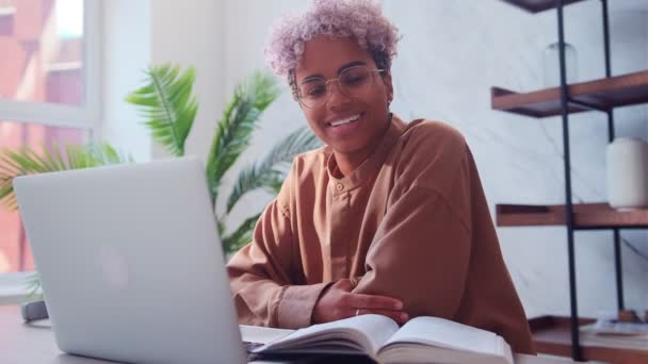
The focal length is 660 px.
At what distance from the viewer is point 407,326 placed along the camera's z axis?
0.81m

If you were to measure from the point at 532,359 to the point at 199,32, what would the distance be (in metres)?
3.01

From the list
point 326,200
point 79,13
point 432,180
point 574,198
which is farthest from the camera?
point 79,13

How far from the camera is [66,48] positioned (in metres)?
3.40

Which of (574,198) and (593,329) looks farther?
(574,198)

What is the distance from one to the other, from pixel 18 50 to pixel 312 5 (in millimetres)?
2302

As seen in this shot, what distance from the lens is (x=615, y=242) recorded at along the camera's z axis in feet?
6.66

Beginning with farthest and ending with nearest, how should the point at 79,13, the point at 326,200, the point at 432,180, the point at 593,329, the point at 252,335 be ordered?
the point at 79,13 → the point at 593,329 → the point at 326,200 → the point at 432,180 → the point at 252,335

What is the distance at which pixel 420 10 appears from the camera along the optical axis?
2705 millimetres

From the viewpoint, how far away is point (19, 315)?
1458mm

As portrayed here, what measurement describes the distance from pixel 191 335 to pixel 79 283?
0.23 metres

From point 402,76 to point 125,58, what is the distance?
1494mm

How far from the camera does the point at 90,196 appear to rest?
81 centimetres

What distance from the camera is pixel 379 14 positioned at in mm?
1442

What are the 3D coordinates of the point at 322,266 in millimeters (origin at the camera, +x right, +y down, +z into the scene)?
(-4, 191, 1476)

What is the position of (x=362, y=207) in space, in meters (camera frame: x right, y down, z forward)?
(0.08, 0.05, 1.40)

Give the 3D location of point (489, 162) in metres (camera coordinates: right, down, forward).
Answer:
(0.62, -0.07, 2.47)

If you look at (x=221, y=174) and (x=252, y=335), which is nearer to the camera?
(x=252, y=335)

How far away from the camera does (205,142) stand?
351cm

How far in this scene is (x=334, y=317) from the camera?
109 cm

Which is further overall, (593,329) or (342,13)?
(593,329)

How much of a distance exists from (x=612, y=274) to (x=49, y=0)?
290cm

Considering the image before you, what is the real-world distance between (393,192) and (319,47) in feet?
1.21
